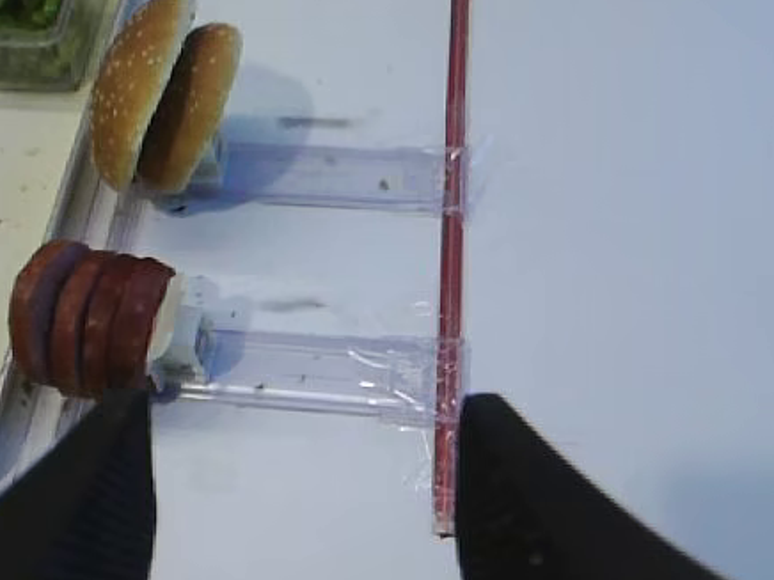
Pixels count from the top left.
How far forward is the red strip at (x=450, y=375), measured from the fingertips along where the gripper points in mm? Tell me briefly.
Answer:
I'd say 237 mm.
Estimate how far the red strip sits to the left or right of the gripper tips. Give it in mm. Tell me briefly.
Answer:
About 66 mm to the right, I think.
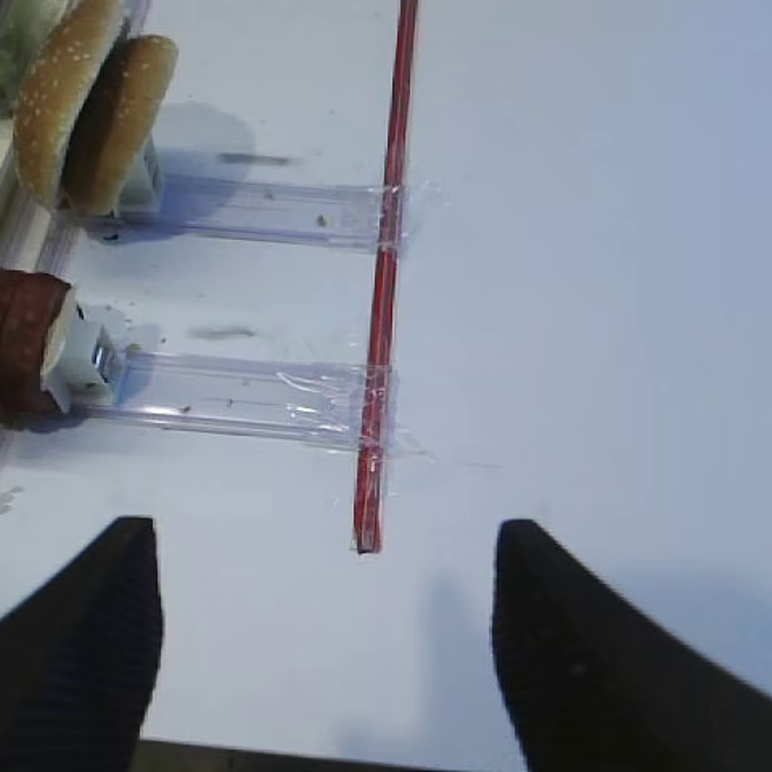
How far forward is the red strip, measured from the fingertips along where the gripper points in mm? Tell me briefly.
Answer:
I'd say 259 mm.
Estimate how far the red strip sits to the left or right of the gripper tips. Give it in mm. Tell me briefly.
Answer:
About 28 mm to the right, I think.
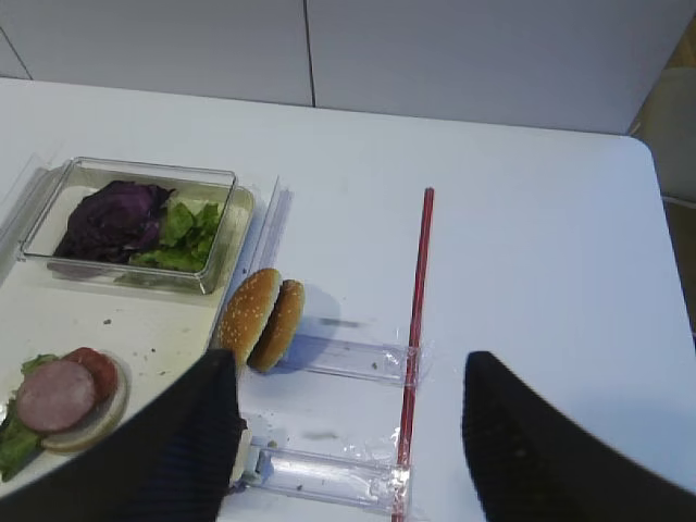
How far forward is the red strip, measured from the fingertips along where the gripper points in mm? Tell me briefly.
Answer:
I'd say 396 mm.
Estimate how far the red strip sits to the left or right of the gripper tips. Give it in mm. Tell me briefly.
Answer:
About 74 mm to the right, I think.
